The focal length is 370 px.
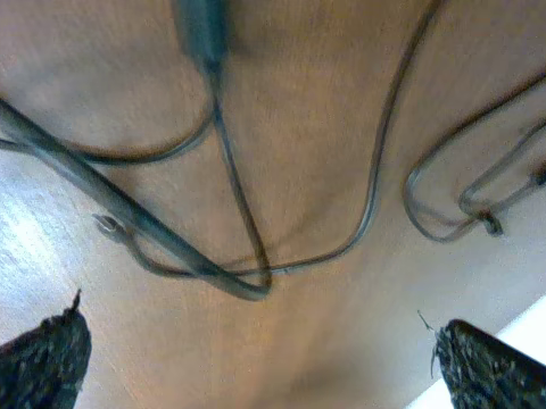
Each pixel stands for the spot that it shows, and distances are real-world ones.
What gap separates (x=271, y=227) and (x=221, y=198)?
4.2 cm

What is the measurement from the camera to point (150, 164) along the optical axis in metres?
0.15

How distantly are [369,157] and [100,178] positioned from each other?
128mm

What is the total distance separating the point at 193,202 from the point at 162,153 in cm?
3.3

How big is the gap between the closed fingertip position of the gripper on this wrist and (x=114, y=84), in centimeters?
9.6

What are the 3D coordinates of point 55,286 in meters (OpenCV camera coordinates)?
(-0.111, 0.042, 0.187)

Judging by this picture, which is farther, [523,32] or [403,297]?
[403,297]

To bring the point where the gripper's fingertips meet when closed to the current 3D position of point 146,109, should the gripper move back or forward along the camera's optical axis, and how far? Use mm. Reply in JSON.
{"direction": "forward", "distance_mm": 40}

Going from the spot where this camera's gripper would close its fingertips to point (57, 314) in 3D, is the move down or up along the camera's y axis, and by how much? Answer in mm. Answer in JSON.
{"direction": "down", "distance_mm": 27}

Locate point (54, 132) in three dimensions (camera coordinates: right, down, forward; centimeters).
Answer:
(-7.7, -2.5, 12.9)

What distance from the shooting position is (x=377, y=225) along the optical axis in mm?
244

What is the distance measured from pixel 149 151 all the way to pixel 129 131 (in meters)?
0.01

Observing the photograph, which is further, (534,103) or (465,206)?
(465,206)

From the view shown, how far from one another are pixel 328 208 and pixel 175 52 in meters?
0.12

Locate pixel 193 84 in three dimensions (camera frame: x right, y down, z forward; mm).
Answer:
(-29, -43, 134)

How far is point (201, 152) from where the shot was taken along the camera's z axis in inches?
6.18

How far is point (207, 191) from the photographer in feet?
0.57

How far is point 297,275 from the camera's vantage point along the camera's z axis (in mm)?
259

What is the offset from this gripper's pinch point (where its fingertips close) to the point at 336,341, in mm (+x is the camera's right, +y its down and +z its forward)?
(67, 109, 288)

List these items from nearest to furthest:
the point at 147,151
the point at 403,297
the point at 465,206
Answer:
the point at 147,151, the point at 465,206, the point at 403,297

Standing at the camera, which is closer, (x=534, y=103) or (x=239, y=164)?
(x=239, y=164)

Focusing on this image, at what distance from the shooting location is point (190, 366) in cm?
31.1

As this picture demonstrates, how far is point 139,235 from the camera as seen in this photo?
18.0 cm

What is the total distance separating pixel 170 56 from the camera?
0.12 m

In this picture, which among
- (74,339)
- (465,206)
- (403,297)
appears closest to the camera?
(74,339)

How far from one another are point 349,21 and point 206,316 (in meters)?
0.21

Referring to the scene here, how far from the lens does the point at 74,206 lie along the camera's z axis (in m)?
0.15
